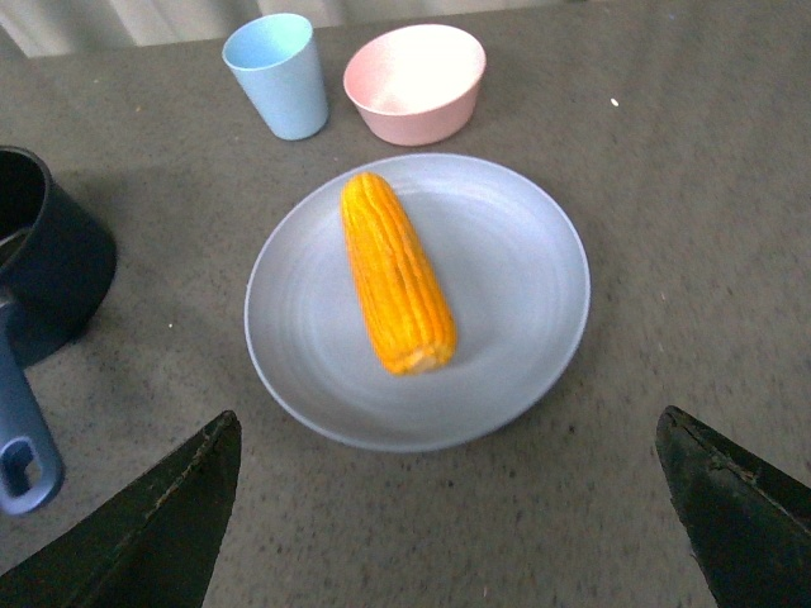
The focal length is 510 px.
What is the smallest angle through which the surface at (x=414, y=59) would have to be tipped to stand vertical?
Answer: 32 deg
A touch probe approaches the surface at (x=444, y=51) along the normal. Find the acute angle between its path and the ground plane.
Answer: 28 deg
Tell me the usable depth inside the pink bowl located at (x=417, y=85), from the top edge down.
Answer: 4cm
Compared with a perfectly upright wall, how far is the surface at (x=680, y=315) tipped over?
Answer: 90 deg
